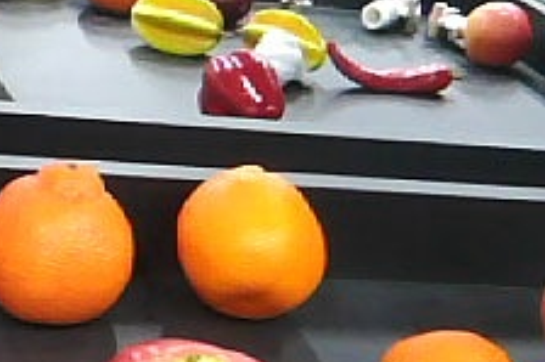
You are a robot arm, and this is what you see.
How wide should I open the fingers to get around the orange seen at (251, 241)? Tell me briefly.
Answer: Around 9.1 centimeters, I'd say.
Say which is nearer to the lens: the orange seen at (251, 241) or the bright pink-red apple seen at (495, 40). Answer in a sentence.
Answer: The orange sits closer.
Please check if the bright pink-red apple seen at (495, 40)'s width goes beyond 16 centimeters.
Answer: no
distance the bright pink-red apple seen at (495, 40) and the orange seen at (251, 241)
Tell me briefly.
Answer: roughly 80.0 centimeters
